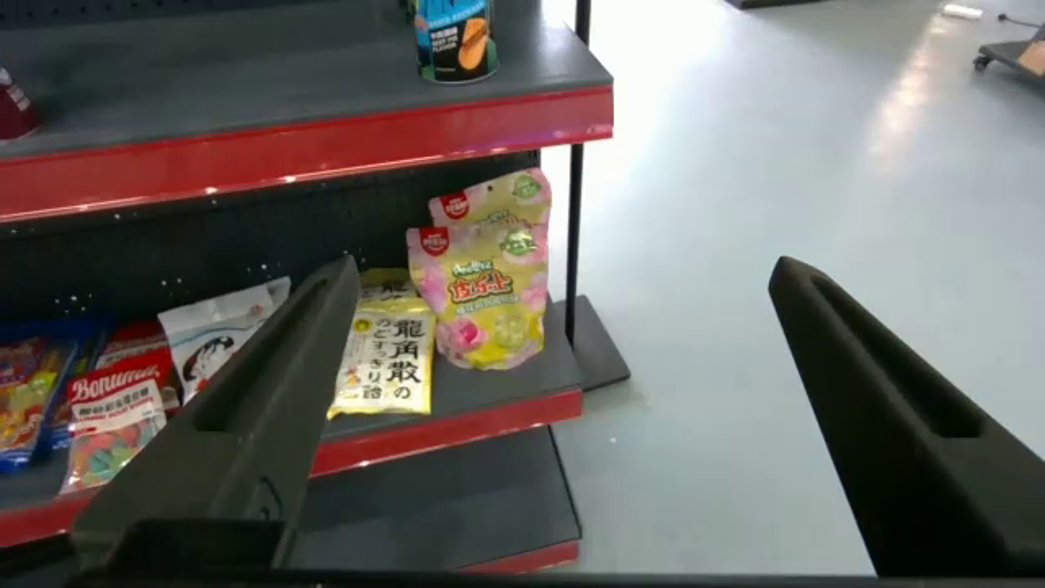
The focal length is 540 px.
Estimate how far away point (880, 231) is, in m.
1.877
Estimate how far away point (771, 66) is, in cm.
270.2
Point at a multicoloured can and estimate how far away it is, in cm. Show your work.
Position in the image: (444, 66)
Endpoints: (417, 43), (492, 36)
Span in pixels = sqrt((492 - 417)^2 + (43 - 36)^2) = 75 px
Real span ≈ 5.6 cm
Distance = focal length * real span / span in pixels = 540 * 5.6 / 75 = 40.3 cm
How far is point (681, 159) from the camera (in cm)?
211.1
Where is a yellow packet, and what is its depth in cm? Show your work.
Position in the image: (477, 263)
Endpoints: (422, 295), (546, 295)
Span in pixels = 546 - 422 = 124 px
Real span ≈ 15.8 cm
Distance = focal length * real span / span in pixels = 540 * 15.8 / 124 = 68.8 cm
